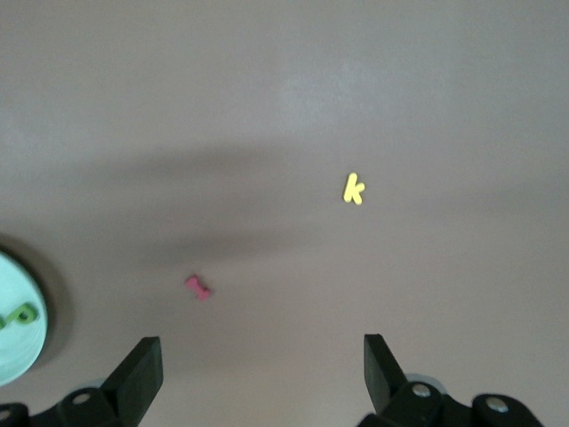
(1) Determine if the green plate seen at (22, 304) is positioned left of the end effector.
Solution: yes
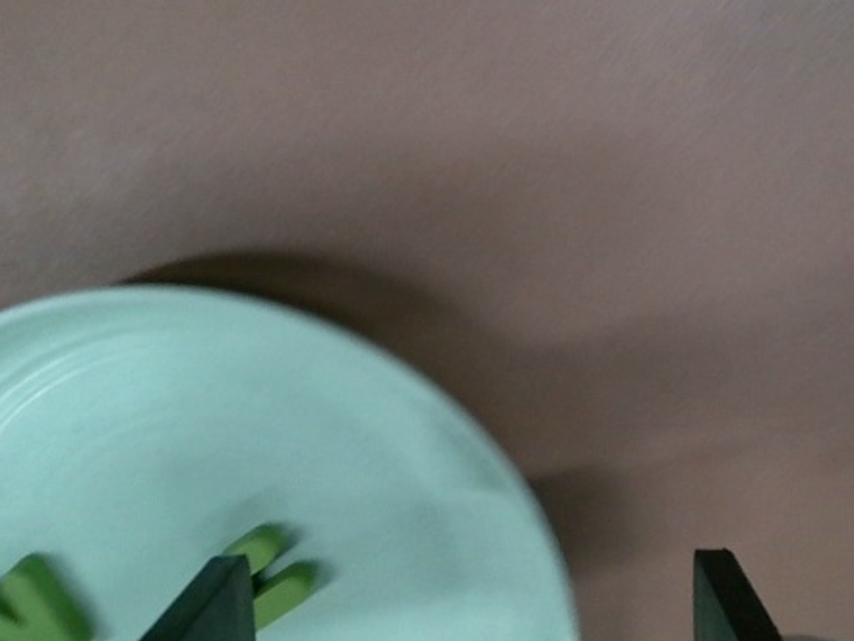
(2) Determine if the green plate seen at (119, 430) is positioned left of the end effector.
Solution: yes
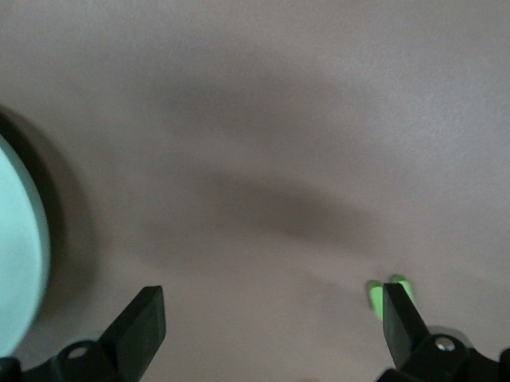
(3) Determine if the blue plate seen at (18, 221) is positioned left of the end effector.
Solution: yes
